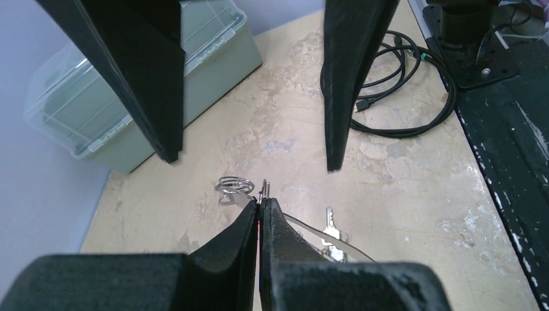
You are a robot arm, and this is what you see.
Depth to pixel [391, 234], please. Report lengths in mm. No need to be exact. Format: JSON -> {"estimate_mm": 333}
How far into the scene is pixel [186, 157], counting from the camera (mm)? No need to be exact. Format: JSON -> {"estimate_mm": 564}
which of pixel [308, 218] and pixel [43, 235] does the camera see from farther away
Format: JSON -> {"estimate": "pixel [43, 235]"}
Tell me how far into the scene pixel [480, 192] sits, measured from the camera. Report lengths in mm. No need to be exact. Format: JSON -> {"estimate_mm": 317}
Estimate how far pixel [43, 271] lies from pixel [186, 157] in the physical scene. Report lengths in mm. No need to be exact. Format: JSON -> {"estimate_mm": 556}
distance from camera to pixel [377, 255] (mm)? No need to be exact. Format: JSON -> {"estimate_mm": 328}
